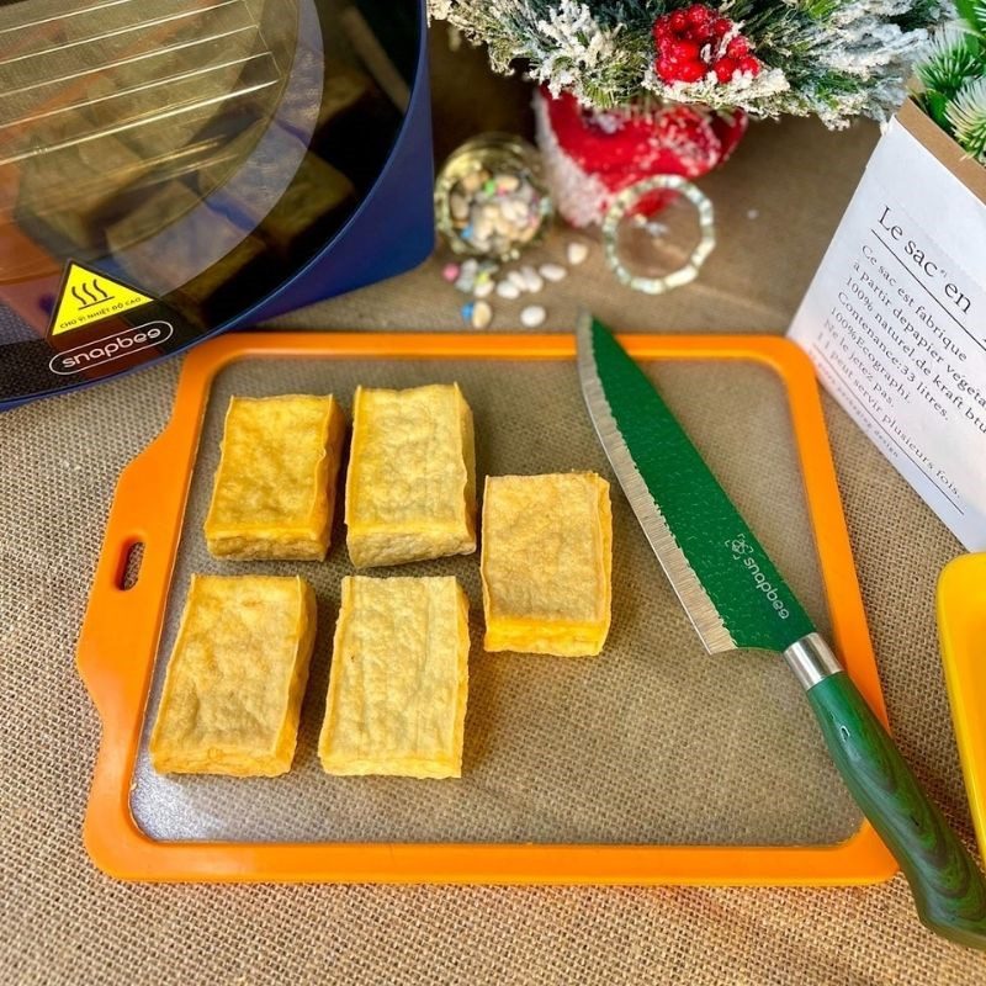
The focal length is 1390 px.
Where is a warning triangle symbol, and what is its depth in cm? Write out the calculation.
Pixel: (90, 298)
Edges: (54, 307), (153, 298)
Size in the image = √((153 - 54)² + (307 - 298)²) = 99 px
Physical size ≈ 3.6 cm
Distance from the camera = focal length · physical size / size in the image = 1390 · 3.6 / 99 = 50.5 cm
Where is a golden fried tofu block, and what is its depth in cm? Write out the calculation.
Pixel: (397, 679)
Edges: (385, 773), (409, 578)
Size in the image = √((409 - 385)² + (773 - 578)²) = 196 px
Physical size ≈ 7.1 cm
Distance from the camera = focal length · physical size / size in the image = 1390 · 7.1 / 196 = 50.4 cm
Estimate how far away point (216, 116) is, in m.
0.497
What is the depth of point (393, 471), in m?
0.541
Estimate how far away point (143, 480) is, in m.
0.566
